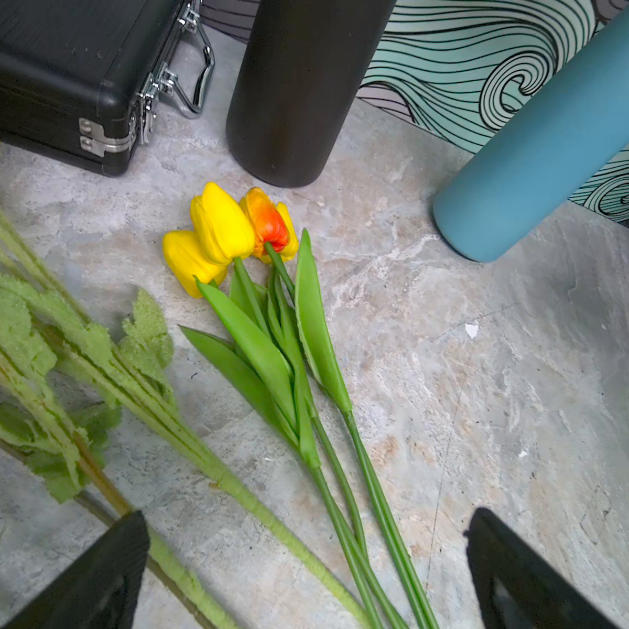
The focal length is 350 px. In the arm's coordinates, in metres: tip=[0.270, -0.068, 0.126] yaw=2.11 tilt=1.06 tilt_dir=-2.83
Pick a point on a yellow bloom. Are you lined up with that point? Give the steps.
Yellow bloom: pixel (224, 228)
Going straight down, the gripper lands at: (222, 538)
Offset right in the picture ≈ -0.028 m
Offset up in the picture ≈ 0.148 m
Picture right, in the arm's axes = (cos(yaw), sin(yaw)) = (cos(2.11), sin(2.11)) = (-0.513, 0.858)
Picture up, in the arm's axes = (-sin(yaw), cos(yaw)) = (-0.858, -0.513)
Move = offset right × picture right + offset up × picture up = -0.028 × (-0.513, 0.858) + 0.148 × (-0.858, -0.513) = (-0.113, -0.100) m
New position = tip + move = (0.270, -0.068) + (-0.113, -0.100) = (0.157, -0.168) m
Length of the move = √((-0.113)² + (-0.100)²) = 0.151 m
Lined up (within 0.02 m)? 0.151 ≥ 0.02, so no
